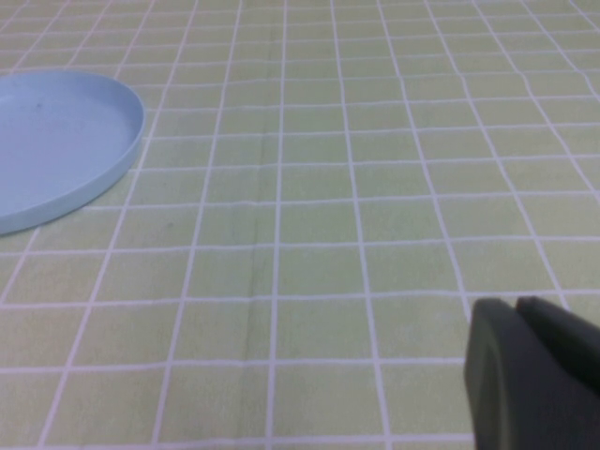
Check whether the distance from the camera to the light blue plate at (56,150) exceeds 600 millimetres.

nope

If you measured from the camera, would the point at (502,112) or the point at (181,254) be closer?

the point at (181,254)

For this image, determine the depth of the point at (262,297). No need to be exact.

about 288 millimetres

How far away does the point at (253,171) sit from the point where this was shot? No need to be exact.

about 369 millimetres

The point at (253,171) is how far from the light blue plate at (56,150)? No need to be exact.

about 139 millimetres

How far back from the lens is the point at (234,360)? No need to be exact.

about 260 millimetres

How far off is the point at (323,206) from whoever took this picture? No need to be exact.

about 341 millimetres

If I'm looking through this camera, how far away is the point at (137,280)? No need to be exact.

about 298 millimetres

